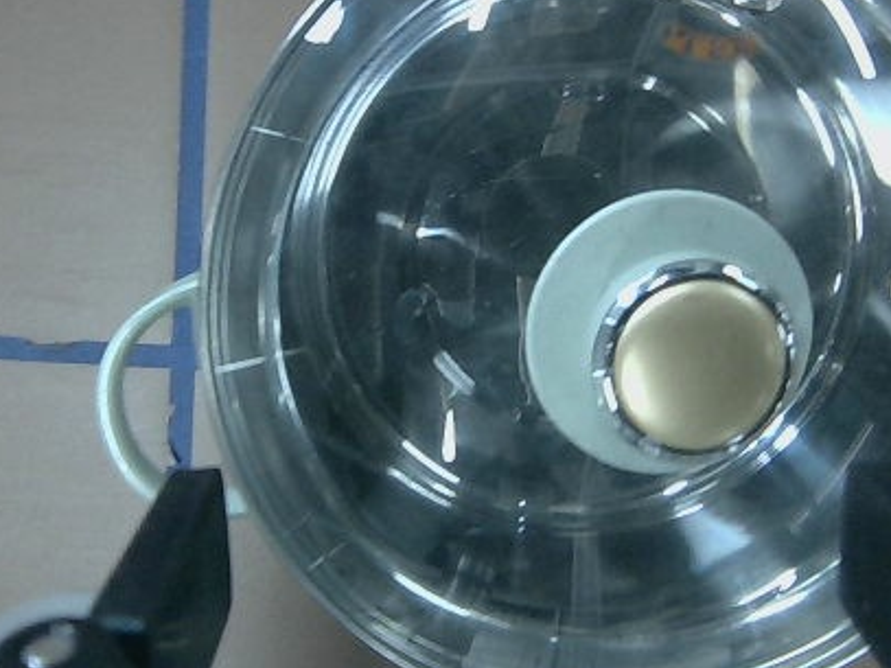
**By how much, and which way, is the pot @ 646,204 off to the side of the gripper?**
The side-to-side move that centers the gripper on the pot @ 646,204 is 3.1cm right.

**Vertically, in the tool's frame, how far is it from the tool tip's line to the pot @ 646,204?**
Relative to where the jaws point in the wrist view, the pot @ 646,204 is 3.1cm up.

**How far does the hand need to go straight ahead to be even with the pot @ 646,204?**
Projected onto the approach axis, the distance from the fingertips to the pot @ 646,204 comes to 9.0cm.

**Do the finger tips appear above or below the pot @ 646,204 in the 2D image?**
In the 2D image, the finger tips are below the pot @ 646,204.

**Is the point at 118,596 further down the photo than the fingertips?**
Yes.

